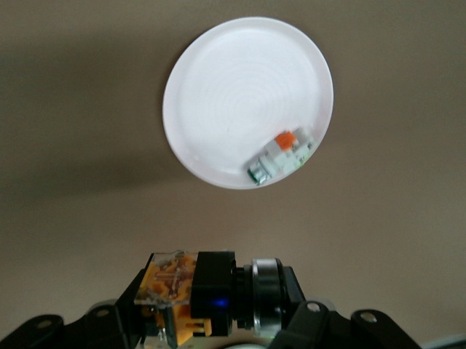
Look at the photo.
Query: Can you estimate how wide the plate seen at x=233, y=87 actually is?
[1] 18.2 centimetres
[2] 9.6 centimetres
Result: [1]
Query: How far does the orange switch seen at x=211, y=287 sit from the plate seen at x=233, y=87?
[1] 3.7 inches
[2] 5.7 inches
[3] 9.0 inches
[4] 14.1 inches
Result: [3]
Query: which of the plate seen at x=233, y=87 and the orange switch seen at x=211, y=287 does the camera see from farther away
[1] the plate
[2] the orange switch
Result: [1]
